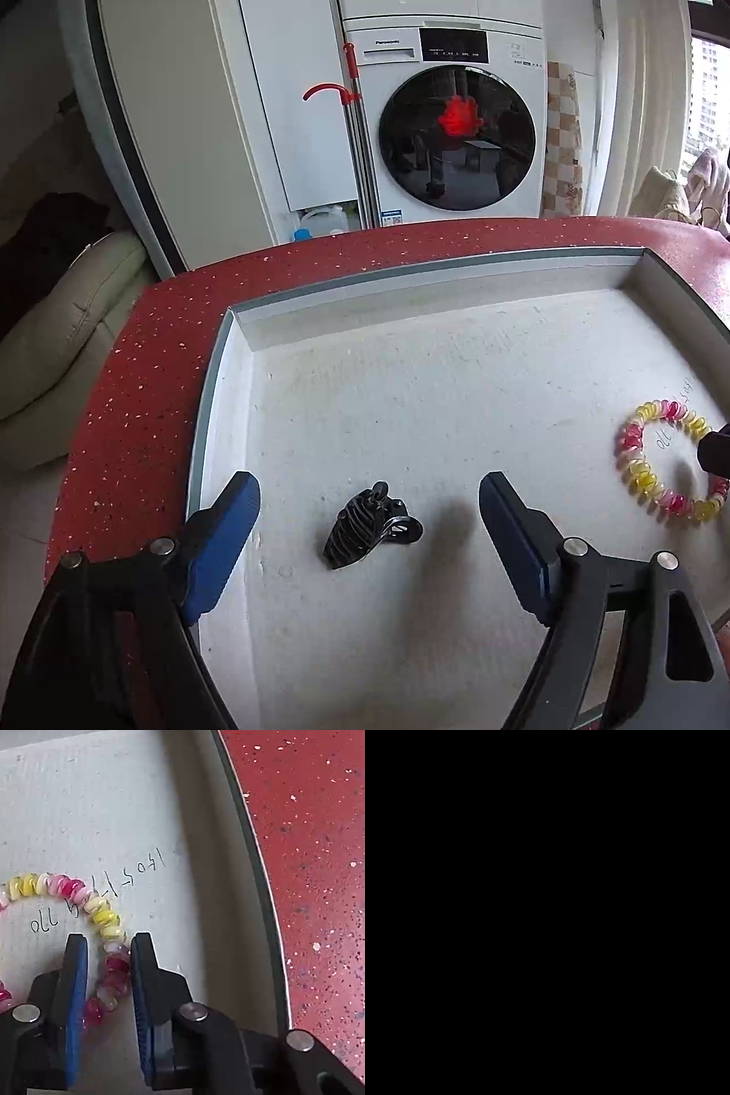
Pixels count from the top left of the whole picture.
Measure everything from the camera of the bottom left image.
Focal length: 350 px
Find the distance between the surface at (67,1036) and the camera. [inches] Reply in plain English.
From the viewpoint of this photo, the surface at (67,1036) is 2.9 in away.
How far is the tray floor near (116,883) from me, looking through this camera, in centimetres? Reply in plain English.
Seen from the camera, the tray floor near (116,883) lies at a depth of 14.7 cm.
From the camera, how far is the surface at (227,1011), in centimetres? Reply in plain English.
The surface at (227,1011) appears at a camera distance of 12.8 cm.
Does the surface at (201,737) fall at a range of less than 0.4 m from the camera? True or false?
True.
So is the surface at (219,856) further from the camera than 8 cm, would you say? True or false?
True.
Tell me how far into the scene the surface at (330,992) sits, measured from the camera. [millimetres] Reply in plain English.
The camera is separated from the surface at (330,992) by 135 mm.
